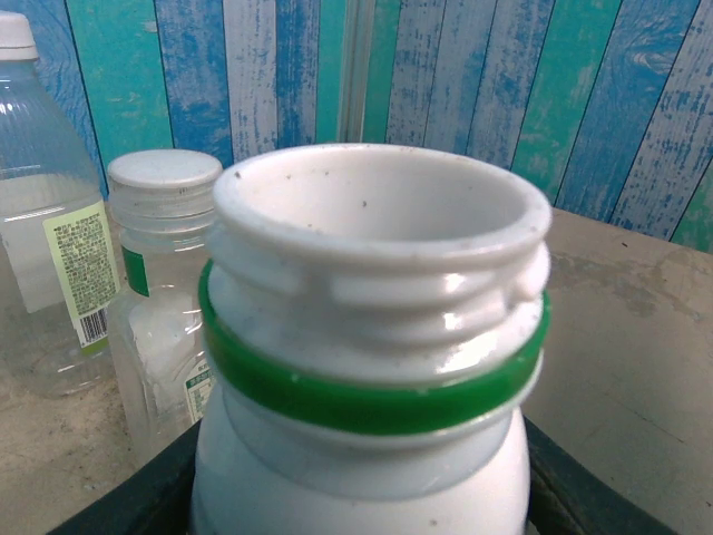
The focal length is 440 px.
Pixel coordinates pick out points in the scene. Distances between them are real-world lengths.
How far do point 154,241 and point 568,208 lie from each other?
0.66 meters

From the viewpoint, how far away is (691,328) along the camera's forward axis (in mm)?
387

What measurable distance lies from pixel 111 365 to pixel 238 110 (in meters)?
0.46

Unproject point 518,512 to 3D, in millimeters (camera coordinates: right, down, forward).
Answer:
(25, 37, 66)

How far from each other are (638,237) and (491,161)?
252 mm

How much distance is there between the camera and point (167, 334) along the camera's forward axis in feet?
0.54

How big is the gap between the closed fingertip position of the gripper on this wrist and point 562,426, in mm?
233

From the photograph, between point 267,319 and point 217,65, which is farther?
point 217,65

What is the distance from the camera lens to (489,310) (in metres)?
0.06

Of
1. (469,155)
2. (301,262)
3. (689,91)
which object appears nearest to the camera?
(301,262)

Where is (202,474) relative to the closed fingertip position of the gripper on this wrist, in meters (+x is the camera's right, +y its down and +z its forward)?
(-0.025, -0.001, -0.028)

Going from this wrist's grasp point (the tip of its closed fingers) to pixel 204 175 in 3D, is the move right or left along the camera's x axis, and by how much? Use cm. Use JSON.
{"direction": "left", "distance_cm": 5.5}

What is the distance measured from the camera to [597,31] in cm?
56.5

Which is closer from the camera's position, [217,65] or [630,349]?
[630,349]

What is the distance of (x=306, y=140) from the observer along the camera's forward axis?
2.529 ft

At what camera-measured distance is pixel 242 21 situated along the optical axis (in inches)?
22.98

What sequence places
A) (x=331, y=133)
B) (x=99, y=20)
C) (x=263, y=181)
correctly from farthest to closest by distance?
(x=331, y=133) > (x=99, y=20) > (x=263, y=181)

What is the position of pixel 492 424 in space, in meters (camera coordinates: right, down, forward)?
(0.019, 0.022, 0.061)

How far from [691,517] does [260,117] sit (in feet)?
2.15

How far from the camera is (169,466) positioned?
0.07 m

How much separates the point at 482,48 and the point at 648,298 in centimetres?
44.2

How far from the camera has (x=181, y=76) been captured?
1.768 ft

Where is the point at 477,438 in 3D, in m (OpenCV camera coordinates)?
(0.017, 0.024, 0.060)

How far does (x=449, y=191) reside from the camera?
0.08m

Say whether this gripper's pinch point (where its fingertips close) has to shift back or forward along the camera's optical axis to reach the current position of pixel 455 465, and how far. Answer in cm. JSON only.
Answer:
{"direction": "back", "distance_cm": 3.6}

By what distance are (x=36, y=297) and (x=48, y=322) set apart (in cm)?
1.7

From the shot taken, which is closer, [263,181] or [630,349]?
[263,181]
